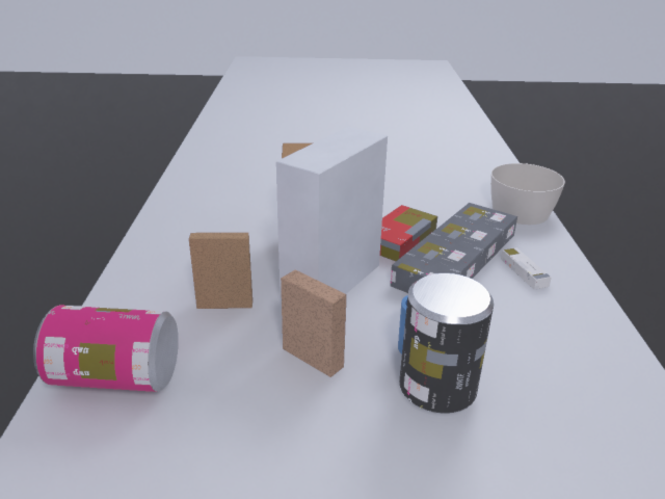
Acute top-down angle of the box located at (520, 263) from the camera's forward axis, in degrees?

19 degrees

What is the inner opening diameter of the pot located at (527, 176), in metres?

0.102 m

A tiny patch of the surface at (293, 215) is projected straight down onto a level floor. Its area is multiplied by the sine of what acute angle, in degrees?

0 degrees

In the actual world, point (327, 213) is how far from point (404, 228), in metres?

0.209 m

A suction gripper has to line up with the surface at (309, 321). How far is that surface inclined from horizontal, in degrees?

90 degrees

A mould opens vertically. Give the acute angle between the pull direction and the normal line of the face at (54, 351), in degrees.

59 degrees

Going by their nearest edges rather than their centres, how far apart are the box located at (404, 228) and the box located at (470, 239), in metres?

0.019 m

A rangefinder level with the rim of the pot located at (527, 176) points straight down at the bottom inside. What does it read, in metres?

0.051 m

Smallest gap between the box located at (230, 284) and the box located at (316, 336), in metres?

0.077 m

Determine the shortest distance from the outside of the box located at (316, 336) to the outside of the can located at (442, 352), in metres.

0.057 m

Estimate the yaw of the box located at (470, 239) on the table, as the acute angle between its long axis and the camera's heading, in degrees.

35 degrees

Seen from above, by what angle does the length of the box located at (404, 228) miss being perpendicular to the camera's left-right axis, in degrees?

35 degrees

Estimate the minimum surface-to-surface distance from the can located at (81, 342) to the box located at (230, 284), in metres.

0.080 m

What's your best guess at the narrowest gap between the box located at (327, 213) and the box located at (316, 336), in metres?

0.044 m

